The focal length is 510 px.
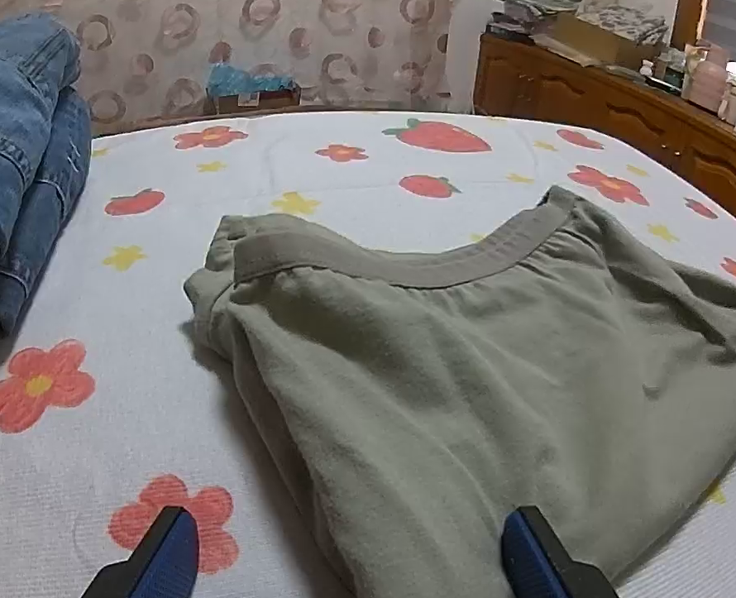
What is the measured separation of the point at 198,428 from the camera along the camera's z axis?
141 millimetres

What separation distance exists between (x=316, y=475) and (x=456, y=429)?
38mm

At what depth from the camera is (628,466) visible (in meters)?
0.13

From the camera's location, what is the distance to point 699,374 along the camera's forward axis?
167 mm

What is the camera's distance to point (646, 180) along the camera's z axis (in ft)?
1.28

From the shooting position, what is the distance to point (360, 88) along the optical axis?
1.99 metres

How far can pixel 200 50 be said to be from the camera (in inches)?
67.67

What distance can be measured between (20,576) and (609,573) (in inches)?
5.95

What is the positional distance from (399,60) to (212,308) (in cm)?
207.9

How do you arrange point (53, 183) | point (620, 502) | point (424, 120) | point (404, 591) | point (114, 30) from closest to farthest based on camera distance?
point (404, 591) → point (620, 502) → point (53, 183) → point (424, 120) → point (114, 30)

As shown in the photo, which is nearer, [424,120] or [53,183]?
[53,183]

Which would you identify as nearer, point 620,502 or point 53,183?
point 620,502

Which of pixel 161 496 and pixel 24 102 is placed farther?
pixel 24 102

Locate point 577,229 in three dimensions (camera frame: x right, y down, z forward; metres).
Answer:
(0.093, -0.034, 0.216)

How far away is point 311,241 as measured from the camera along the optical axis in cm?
15.8

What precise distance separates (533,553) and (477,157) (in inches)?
12.29

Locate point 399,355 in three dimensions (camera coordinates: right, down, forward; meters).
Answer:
(0.008, 0.015, 0.135)

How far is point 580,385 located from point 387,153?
0.23 m

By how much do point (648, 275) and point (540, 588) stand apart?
160mm

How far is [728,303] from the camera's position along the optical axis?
0.650ft

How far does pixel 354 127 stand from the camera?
38.3 centimetres

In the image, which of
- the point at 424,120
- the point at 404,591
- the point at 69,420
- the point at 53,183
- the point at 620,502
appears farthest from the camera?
the point at 424,120

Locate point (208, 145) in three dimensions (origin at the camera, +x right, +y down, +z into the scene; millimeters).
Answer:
(-108, -110, 337)
